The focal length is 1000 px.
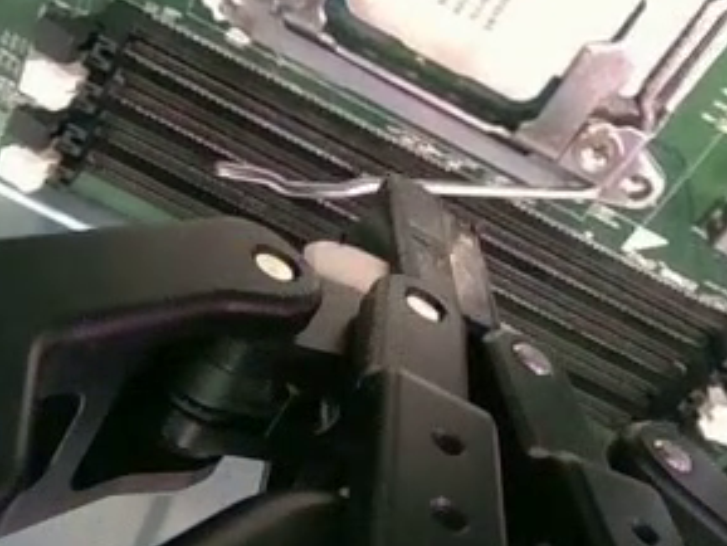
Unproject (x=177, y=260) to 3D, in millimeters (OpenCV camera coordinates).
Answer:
(-19, -1, 101)

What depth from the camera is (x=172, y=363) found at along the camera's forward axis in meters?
0.103

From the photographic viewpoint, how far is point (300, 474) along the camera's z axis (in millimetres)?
104

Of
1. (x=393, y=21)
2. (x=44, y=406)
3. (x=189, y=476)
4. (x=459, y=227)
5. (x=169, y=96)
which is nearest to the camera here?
(x=44, y=406)

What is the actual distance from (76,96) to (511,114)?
0.081 metres

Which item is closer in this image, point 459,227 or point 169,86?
point 459,227

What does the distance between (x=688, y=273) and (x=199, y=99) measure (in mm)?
104

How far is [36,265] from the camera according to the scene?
0.090m

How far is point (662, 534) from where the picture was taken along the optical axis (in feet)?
0.311

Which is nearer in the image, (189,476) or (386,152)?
(189,476)

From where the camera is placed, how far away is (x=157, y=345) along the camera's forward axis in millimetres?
96

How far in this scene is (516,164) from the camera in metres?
0.194

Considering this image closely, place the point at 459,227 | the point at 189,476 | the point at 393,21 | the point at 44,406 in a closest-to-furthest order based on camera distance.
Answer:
1. the point at 44,406
2. the point at 189,476
3. the point at 459,227
4. the point at 393,21

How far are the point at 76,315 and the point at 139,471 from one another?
0.026m

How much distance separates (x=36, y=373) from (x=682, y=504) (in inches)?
2.75

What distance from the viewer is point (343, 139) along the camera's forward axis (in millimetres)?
195

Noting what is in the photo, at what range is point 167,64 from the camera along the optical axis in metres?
0.190

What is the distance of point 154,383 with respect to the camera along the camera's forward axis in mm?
104

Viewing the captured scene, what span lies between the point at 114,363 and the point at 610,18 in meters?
0.112

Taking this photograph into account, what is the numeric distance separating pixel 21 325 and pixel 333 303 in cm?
4.4

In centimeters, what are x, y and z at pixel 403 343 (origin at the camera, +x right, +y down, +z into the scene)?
(0.4, 0.8, 10.8)

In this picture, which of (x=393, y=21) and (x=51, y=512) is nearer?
(x=51, y=512)

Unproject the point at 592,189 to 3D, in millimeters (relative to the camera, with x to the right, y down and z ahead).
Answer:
(44, -16, 191)
